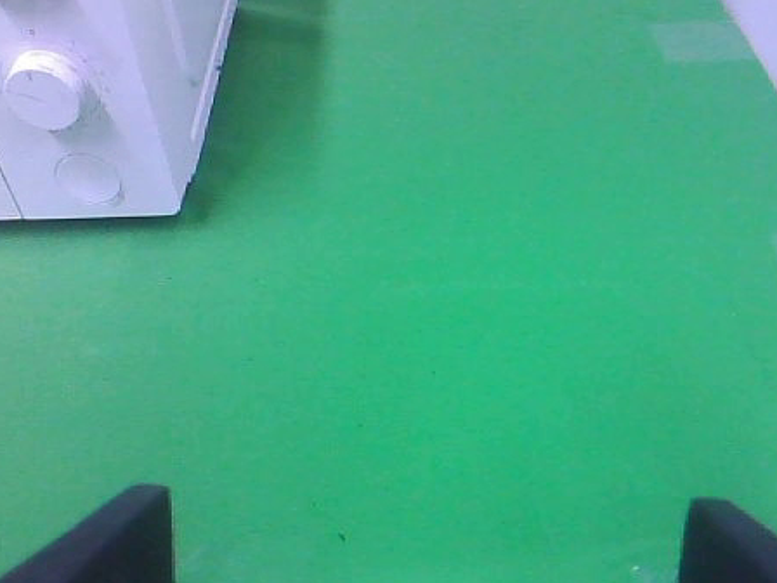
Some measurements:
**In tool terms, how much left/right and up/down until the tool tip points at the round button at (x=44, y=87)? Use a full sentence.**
Aligning the claw with the round button at (x=44, y=87) in the gripper's frame takes 18.5 cm left and 2.9 cm up.

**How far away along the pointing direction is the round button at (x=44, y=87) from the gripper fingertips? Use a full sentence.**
The approach-axis offset between the TCP and the round button at (x=44, y=87) is 34.6 cm.

